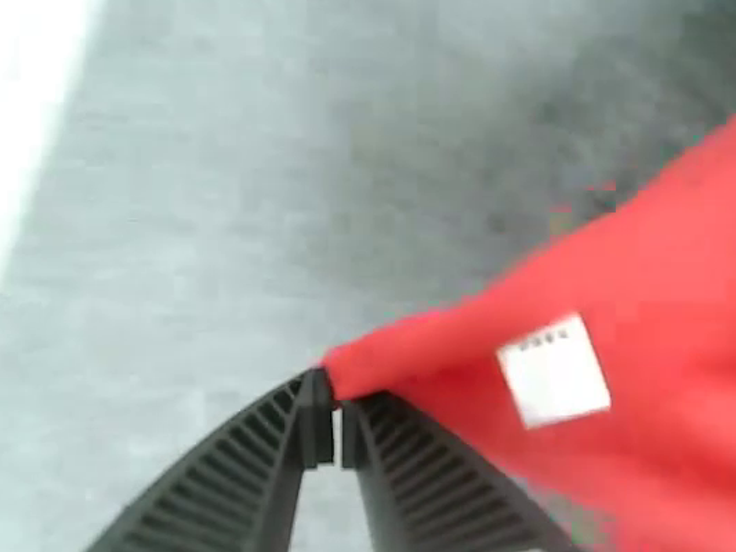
How much distance separates the camera from the spot at pixel (474, 185)? A rough figure will do.
Answer: 28 cm
From where this photo was taken, how far away is the spot at pixel (142, 511)? A rough figure will do.
Answer: 9 cm
Would you say the spot at pixel (213, 503) or the spot at pixel (686, 10) is farther from the camera?
Answer: the spot at pixel (686, 10)
What is the Euclidean distance between the spot at pixel (686, 10) and the spot at pixel (481, 47)? A rough figure will do.
Answer: 8 cm
What's the camera depth reading for the spot at pixel (428, 291)? A rough figure will do.
Answer: 28 cm
At what distance from the camera does the spot at pixel (481, 47) appear? A rough figure will do.
Answer: 28 cm
What's the range from the camera to the spot at pixel (297, 123)? A rough figure will do.
Answer: 31 cm
